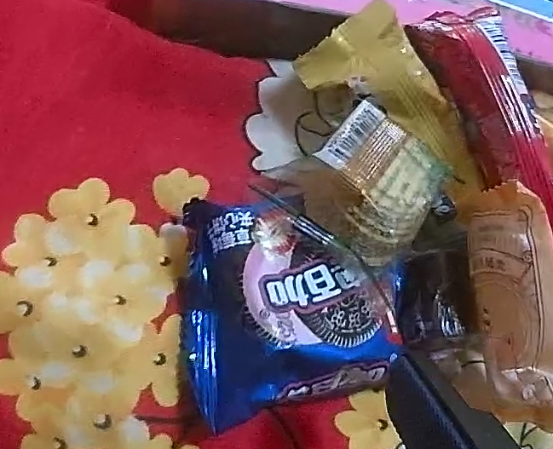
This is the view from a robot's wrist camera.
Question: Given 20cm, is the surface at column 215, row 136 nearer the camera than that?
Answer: Yes

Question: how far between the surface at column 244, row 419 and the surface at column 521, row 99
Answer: 12.6cm

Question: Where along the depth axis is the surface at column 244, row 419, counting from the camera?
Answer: 13.2cm

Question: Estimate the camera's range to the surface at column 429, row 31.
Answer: 16.0cm

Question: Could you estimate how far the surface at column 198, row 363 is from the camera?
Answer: 13.4cm

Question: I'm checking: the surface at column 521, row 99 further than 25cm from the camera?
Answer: No

